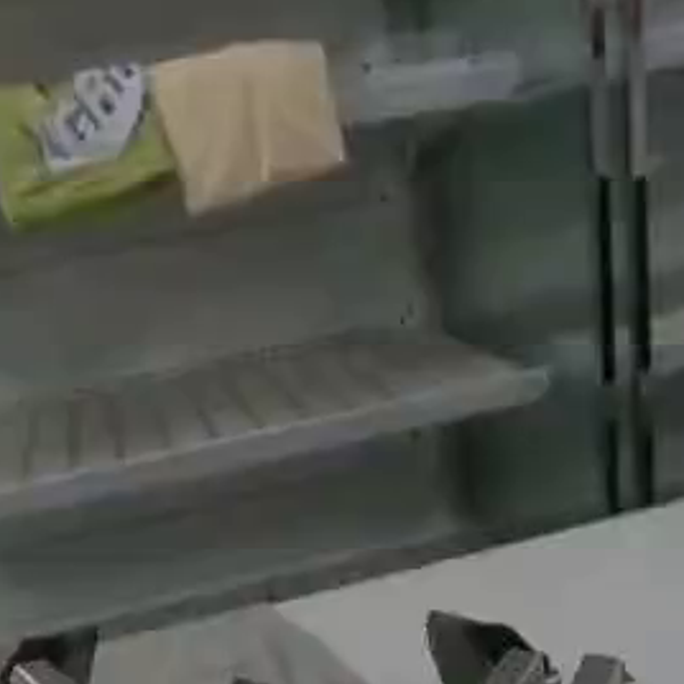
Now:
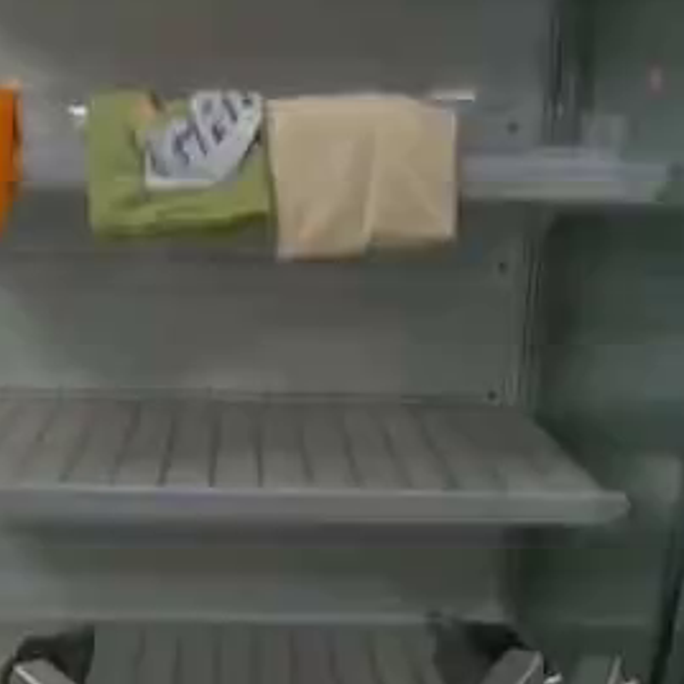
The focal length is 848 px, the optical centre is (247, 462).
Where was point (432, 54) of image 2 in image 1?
[276, 12]
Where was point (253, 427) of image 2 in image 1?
[191, 394]
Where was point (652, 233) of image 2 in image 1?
[516, 128]
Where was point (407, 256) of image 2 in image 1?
[295, 206]
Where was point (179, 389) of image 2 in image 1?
[108, 379]
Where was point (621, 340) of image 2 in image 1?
[510, 233]
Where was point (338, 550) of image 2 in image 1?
[293, 498]
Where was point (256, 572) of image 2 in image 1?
[221, 539]
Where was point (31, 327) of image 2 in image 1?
out of view
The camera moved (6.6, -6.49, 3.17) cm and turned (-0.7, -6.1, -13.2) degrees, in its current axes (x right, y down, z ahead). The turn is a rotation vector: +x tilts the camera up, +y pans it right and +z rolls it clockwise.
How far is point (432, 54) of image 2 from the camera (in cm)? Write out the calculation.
Same point in image 1: (276, 12)
Lens distortion: small
Without the rotation = (276, 12) rotated by (0.7, 6.1, 13.2) degrees = (473, 21)
Disparity in x = 473 - 432 = 41 px
Pixels from centre = 473 - 247 = 226 px
Depth = (focal length × move right - pixels from centre × move ahead) / disparity = (848 × 6.6 - 226 × 3.17) / 41 = (5596.8 - 716.42) / 41 = 4880.38 / 41 = 119.0 cm
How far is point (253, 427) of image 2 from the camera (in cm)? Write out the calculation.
Same point in image 1: (191, 394)
Lens distortion: small
Without the rotation = (191, 394) rotated by (0.7, 6.1, 13.2) degrees = (299, 383)
Disparity in x = 299 - 253 = 46 px
Pixels from centre = 299 - 247 = 52 px
Depth = (focal length × move right - pixels from centre × move ahead) / disparity = (848 × 6.6 - 52 × 3.17) / 46 = (5596.8 - 164.84) / 46 = 5431.96 / 46 = 118.1 cm
